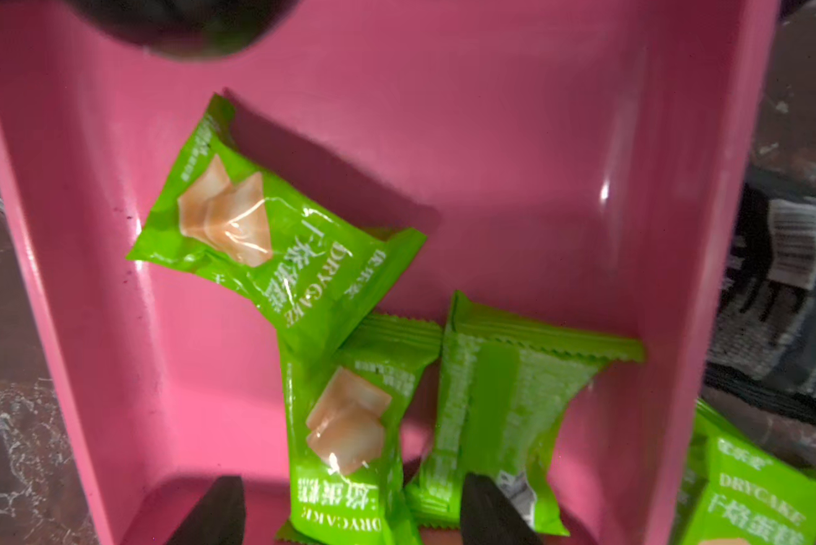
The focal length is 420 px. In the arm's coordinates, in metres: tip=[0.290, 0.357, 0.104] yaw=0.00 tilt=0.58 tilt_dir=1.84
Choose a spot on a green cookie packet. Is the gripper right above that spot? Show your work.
Green cookie packet: at (750, 513)
Going straight down, the gripper lands at: (369, 451)
Offset right in the image ~ 0.129 m
Offset up in the image ~ -0.027 m
Image right, in the arm's axes = (cos(yaw), sin(yaw)) = (cos(0.00), sin(0.00)) = (1.000, 0.000)
Image up, in the arm's axes = (-sin(yaw), cos(yaw)) = (0.000, 1.000)
Move = offset right * image right + offset up * image up = 0.129 * (1.000, 0.000) + (-0.027) * (0.000, 1.000) = (0.129, -0.027) m
Goal = tip + move = (0.290, 0.357) + (0.129, -0.027) = (0.419, 0.330) m
Length of the move = sqrt(0.129**2 + (-0.027)**2) = 0.132 m
Lined up (within 0.02 m)? 0.132 >= 0.02, so no
